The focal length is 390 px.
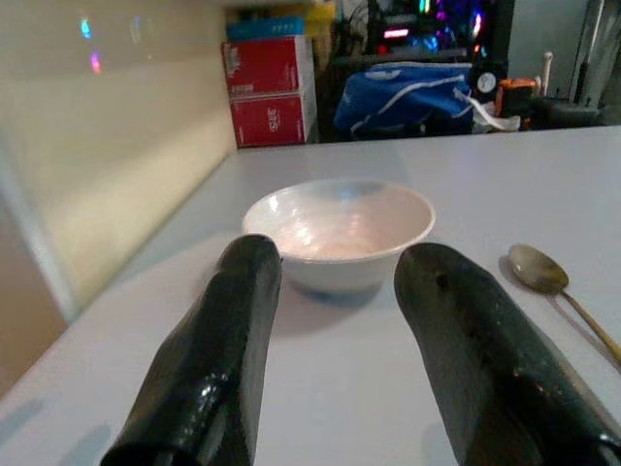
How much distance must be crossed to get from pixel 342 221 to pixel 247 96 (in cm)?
52.8

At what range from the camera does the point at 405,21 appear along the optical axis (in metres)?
1.130

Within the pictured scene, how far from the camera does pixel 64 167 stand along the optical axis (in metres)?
0.368

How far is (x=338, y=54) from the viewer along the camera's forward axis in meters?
1.183

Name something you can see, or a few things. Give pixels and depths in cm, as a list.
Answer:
- spoon [543,276]: 29.1 cm

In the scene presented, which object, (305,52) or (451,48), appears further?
(451,48)

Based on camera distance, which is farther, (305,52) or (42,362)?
(305,52)

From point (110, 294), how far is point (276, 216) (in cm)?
15.6

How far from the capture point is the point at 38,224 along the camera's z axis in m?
0.328

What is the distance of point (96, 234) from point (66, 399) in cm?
20.4

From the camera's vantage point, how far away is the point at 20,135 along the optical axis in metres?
0.324

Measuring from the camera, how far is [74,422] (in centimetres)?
21.9

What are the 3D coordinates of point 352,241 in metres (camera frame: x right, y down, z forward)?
(0.037, 0.010, 0.339)

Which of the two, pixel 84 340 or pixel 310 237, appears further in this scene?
pixel 310 237

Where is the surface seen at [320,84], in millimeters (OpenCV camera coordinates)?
(28, -386, 1042)

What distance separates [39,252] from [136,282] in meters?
0.077

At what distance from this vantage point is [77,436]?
21.1 cm

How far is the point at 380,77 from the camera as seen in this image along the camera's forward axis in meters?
0.786
